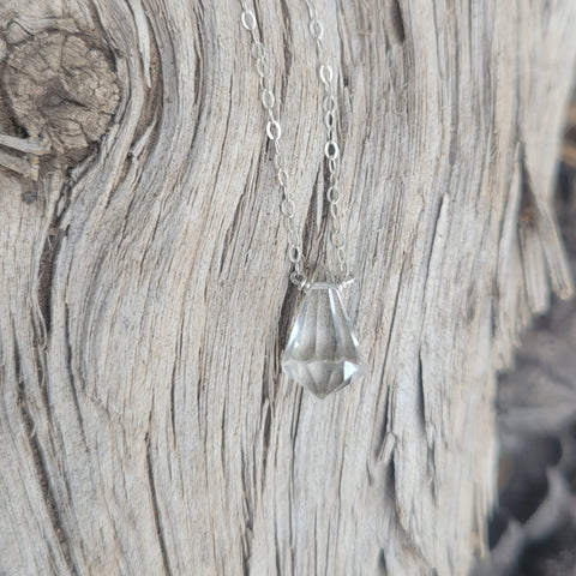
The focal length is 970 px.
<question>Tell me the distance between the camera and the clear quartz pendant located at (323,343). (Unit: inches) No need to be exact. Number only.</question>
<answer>5</answer>
